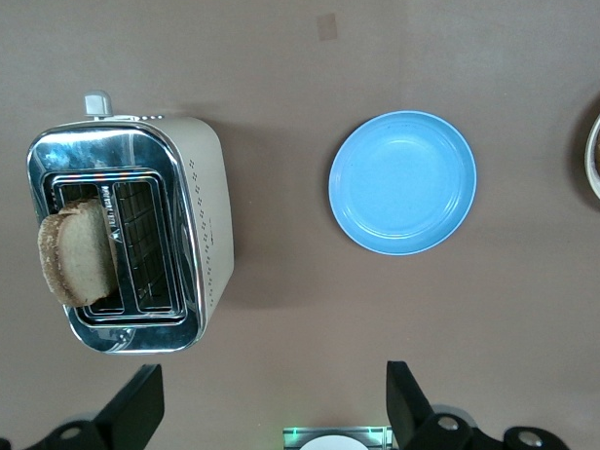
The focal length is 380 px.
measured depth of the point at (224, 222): 49.5 centimetres
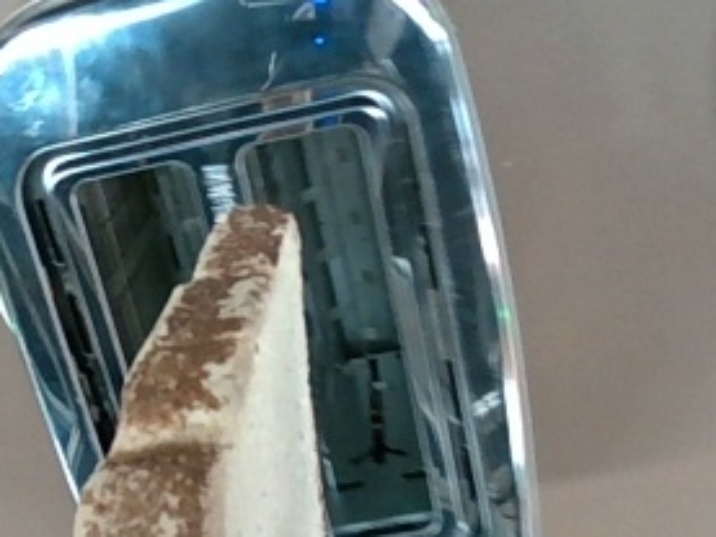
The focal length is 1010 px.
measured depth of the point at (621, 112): 47.6 centimetres
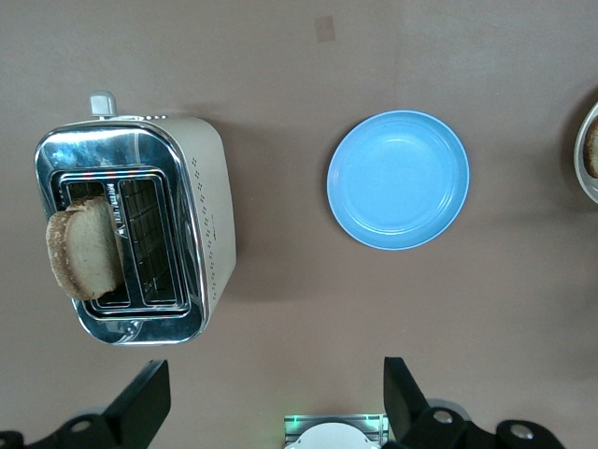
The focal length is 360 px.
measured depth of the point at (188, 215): 36.4 centimetres
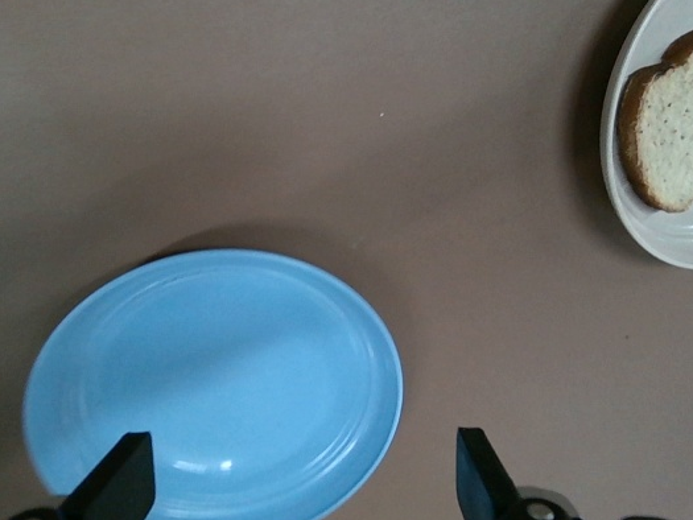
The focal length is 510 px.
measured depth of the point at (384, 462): 35.4 centimetres
